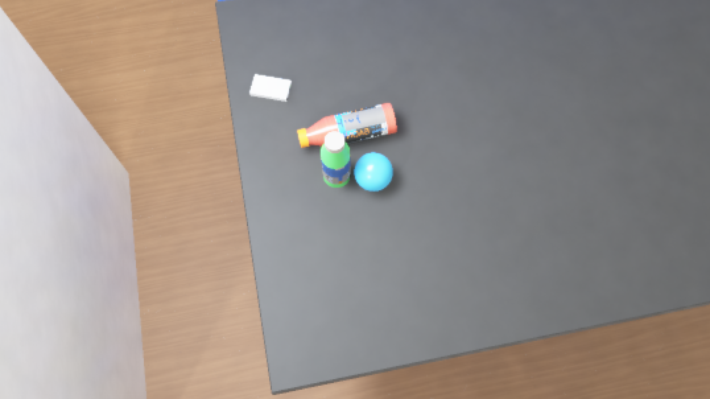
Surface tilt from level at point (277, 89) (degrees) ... 1
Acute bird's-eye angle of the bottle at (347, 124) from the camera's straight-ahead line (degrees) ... 76
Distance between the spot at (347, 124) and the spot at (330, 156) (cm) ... 10.5
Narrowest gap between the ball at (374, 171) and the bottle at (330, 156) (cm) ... 0.7
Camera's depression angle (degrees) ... 70
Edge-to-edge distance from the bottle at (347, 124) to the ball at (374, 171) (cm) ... 3.2
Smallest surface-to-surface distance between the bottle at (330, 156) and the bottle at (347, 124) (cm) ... 1.9
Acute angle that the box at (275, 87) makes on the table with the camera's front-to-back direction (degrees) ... 79
